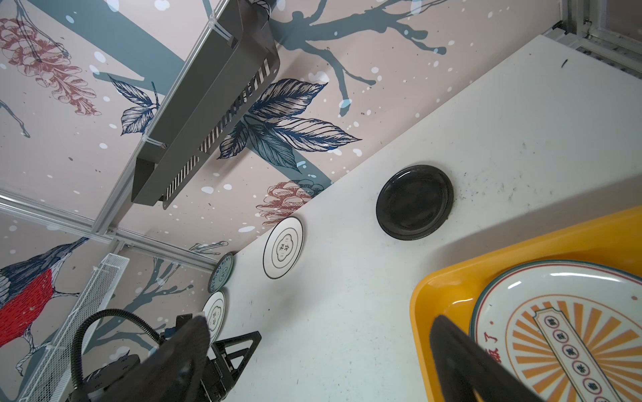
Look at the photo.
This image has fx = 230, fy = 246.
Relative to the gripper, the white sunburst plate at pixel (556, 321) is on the right.
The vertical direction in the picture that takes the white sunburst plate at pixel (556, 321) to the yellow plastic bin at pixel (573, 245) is up.
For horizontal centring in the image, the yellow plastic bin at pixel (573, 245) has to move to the left.
